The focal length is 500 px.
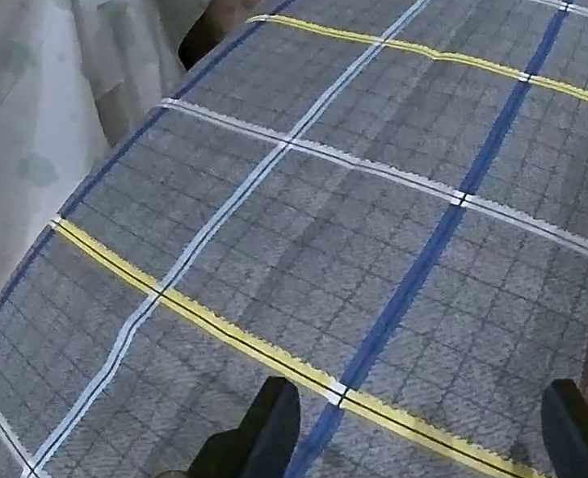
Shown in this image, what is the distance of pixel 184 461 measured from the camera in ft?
0.608

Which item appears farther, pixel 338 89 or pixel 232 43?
pixel 232 43

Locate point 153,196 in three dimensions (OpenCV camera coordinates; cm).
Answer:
(-8.1, -2.4, 27.7)

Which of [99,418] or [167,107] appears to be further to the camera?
[167,107]

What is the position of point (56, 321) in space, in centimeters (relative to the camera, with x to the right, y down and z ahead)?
(-13.0, 4.2, 24.3)

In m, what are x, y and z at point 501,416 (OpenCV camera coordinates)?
(0.075, 0.067, 0.165)

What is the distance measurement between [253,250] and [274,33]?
0.646 feet

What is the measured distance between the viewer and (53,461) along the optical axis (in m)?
0.197

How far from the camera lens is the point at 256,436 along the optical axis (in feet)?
0.305

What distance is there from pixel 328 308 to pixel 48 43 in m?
0.599

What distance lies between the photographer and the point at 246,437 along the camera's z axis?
9.3 cm

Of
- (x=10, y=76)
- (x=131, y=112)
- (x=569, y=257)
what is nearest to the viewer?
(x=569, y=257)

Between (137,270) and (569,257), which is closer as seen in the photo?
(569,257)

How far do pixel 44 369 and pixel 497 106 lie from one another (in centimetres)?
28.6

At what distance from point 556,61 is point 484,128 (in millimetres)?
86

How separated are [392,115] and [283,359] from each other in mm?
152

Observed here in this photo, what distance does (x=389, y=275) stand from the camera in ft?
0.698

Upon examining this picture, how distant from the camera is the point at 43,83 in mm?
602

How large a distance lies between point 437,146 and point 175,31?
0.681m

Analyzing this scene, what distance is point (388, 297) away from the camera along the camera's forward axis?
20.6 cm

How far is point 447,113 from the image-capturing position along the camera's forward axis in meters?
0.265

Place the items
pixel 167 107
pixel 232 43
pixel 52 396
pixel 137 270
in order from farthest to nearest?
pixel 232 43, pixel 167 107, pixel 137 270, pixel 52 396

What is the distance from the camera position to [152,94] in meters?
0.751
